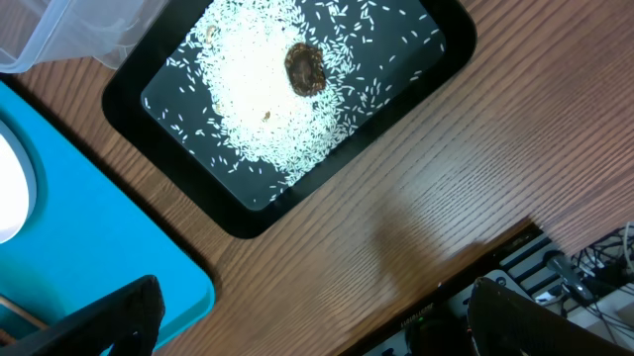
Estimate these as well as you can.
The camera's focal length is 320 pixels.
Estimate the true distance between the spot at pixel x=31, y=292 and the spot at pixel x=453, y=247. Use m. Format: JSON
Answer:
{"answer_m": 0.535}
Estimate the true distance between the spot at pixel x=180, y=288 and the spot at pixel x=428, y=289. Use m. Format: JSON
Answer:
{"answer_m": 0.292}
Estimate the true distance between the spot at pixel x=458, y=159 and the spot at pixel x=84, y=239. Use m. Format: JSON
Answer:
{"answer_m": 0.430}
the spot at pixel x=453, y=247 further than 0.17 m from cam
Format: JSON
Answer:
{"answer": true}
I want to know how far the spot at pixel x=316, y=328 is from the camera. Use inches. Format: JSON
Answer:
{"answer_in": 15.7}
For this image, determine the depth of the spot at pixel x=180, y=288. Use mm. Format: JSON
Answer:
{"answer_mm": 395}
